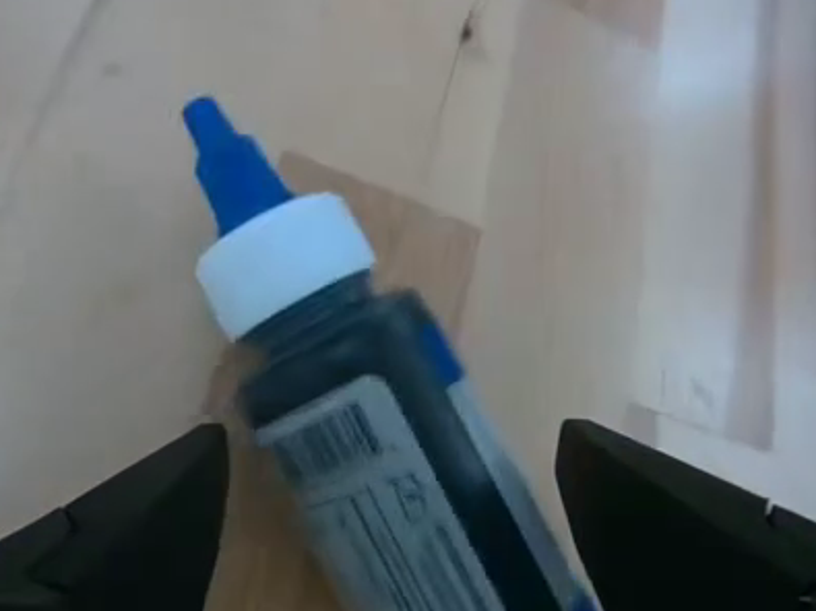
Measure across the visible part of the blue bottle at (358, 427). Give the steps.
Physical span ≈ 3.1 cm
Endpoints: (278, 473), (464, 369)
Span in pixels = √((464 − 278)² + (473 − 369)²) = 213 px
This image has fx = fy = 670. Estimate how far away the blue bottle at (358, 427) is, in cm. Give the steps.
Depth = focal length × physical span / span in pixels = 670 × 3.1 / 213 = 9.8 cm
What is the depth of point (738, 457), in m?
0.17
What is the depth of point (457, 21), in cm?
17.1
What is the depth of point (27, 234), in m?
0.12
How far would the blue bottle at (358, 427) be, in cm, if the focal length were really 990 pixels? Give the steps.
Depth = focal length × physical span / span in pixels = 990 × 3.1 / 213 = 14.4 cm
